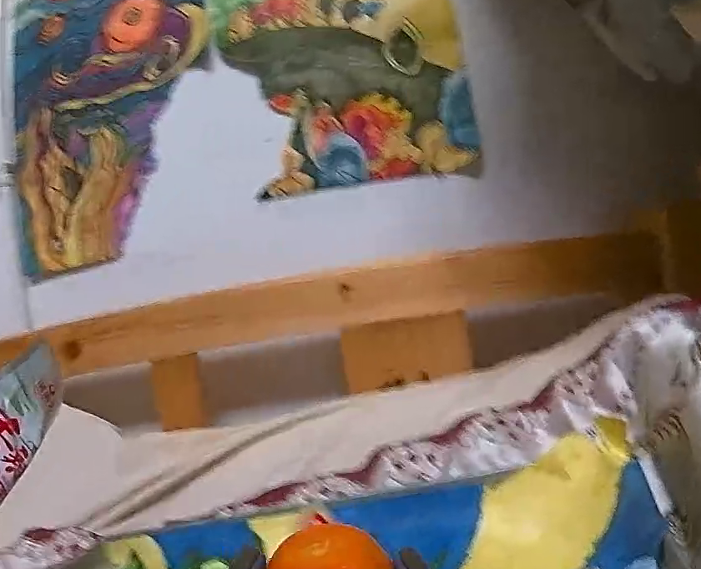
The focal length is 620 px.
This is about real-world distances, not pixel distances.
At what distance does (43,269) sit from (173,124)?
223 millimetres

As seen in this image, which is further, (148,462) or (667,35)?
(148,462)

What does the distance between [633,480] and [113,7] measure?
2.366 ft

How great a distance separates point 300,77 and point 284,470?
0.42m

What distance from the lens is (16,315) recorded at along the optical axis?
2.187 feet

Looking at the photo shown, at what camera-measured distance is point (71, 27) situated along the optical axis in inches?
26.33

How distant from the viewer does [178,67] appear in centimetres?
66.3

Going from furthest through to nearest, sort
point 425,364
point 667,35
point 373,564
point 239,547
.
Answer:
point 425,364 → point 667,35 → point 239,547 → point 373,564

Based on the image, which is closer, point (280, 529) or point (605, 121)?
point (280, 529)

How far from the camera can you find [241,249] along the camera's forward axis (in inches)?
25.88

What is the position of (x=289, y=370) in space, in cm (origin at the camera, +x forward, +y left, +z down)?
(60.1, 6.0, 8.3)

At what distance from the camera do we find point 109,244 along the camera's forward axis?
26.12 inches

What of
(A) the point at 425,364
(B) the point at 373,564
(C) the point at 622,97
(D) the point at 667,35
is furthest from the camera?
(C) the point at 622,97

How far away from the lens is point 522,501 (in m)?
0.33

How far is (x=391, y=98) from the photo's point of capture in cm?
65.2

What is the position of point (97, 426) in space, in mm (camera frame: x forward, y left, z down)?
(540, 238, 126)

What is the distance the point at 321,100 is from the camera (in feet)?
2.15

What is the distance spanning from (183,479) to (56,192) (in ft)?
1.28

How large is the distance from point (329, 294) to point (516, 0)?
0.40m

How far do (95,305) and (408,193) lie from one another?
36.3 cm

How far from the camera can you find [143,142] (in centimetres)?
66.4

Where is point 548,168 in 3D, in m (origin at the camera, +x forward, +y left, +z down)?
(0.641, -0.210, -0.130)
